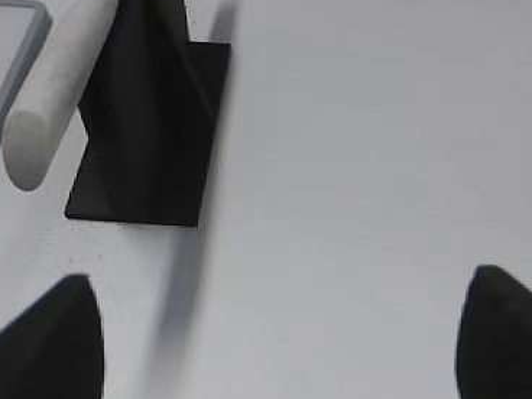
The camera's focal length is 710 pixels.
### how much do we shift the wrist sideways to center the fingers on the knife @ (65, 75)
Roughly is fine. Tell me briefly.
It comes to 84 millimetres left.

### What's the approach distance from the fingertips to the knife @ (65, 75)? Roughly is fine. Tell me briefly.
Something like 177 millimetres.

